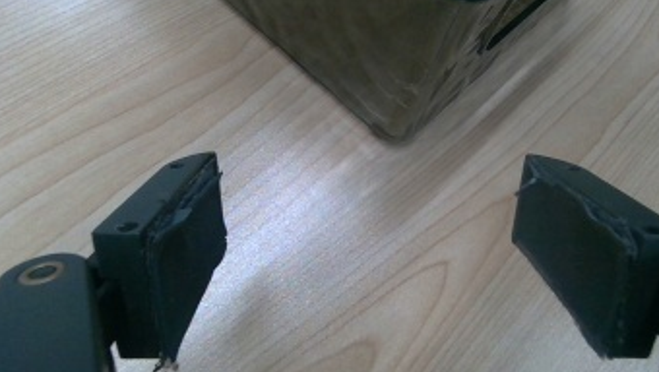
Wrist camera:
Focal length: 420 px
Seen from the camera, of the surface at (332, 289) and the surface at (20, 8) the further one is the surface at (20, 8).
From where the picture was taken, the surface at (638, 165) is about 7 inches away.
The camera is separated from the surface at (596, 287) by 3 inches.
